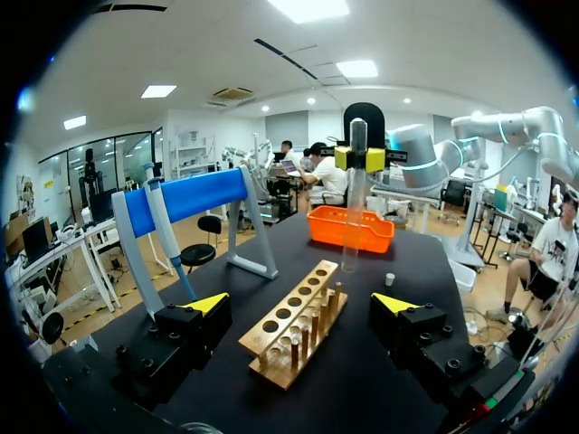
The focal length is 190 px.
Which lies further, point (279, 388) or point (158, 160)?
point (158, 160)

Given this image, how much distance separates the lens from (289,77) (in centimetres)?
277.3

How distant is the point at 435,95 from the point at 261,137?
5.41 m

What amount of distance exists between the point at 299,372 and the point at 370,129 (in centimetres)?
39.4

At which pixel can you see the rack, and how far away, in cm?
(289,325), 23.8 cm

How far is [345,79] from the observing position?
109.34 inches

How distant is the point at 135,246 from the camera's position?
0.642 feet

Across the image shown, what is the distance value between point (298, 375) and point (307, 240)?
0.48m

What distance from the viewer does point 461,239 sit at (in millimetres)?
1797

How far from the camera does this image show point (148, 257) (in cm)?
191.4

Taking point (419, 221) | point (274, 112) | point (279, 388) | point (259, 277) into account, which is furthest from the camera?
point (274, 112)

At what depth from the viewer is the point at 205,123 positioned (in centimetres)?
415.1

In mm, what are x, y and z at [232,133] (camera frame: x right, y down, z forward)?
(-1996, -2774, 5005)

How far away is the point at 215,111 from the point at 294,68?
9.875 feet

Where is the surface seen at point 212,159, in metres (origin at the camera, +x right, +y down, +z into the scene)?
(-2.362, -1.817, 4.626)

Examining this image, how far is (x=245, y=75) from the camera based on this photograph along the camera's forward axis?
8.184 ft

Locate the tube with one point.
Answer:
(354, 207)

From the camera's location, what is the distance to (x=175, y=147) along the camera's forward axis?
135.91 inches

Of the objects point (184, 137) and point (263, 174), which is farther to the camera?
point (184, 137)
